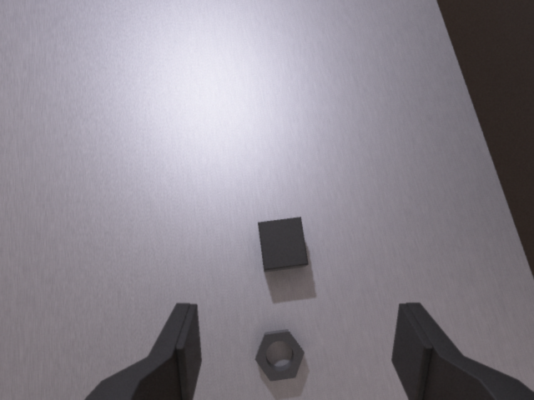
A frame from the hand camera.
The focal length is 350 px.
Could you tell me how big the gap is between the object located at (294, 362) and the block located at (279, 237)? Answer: 5.5 cm
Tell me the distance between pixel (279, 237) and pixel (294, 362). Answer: 11.0 cm
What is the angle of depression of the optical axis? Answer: 76°
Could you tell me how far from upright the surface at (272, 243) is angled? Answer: 90°
